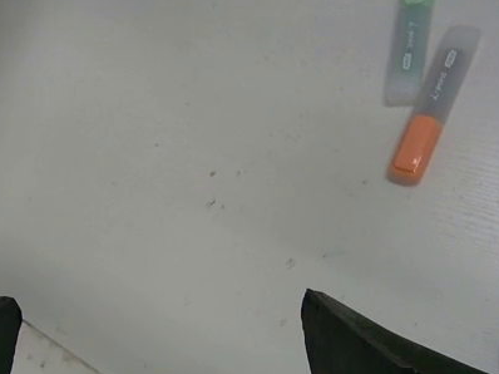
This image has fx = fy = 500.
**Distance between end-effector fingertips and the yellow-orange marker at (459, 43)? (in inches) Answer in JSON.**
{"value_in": 13}

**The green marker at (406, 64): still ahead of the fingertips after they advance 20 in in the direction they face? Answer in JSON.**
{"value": false}

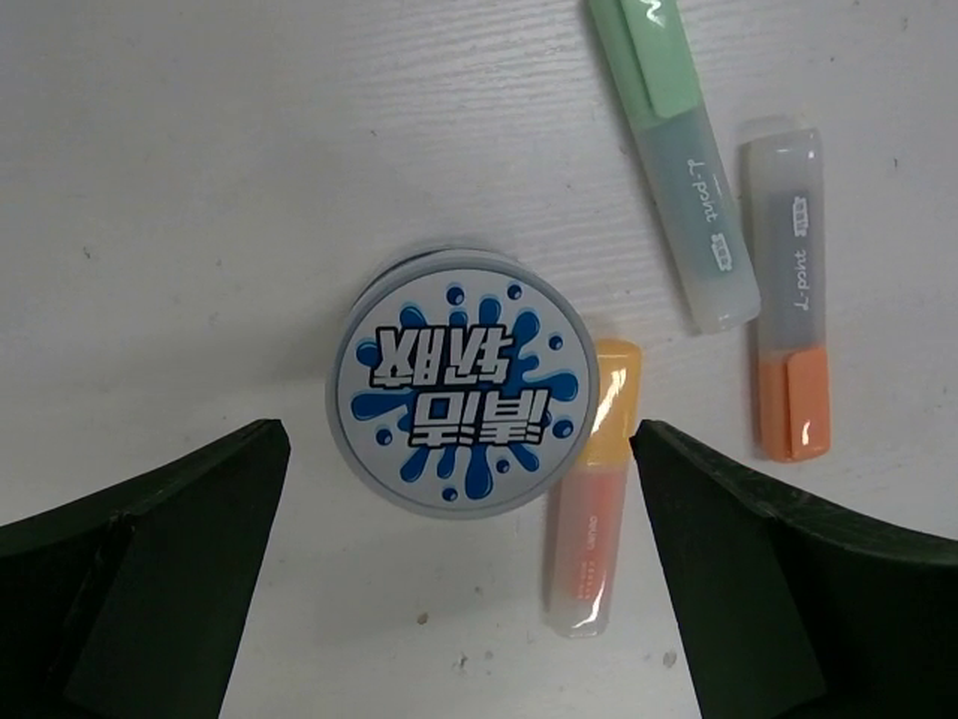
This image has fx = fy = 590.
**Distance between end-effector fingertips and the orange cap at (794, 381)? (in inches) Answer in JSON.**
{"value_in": 5}

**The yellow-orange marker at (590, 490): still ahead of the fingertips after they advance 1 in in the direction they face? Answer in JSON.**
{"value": false}

